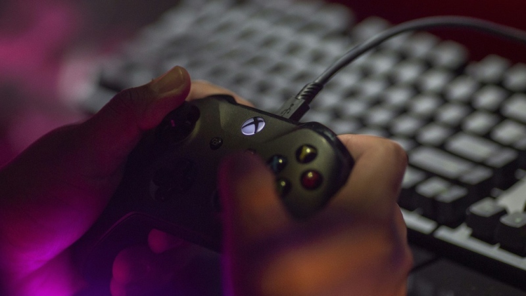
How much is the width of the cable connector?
1.0 centimetres

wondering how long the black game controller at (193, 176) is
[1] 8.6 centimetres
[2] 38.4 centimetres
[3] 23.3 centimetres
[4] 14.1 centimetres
[4] 14.1 centimetres

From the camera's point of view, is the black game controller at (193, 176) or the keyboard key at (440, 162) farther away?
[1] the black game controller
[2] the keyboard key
[2] the keyboard key

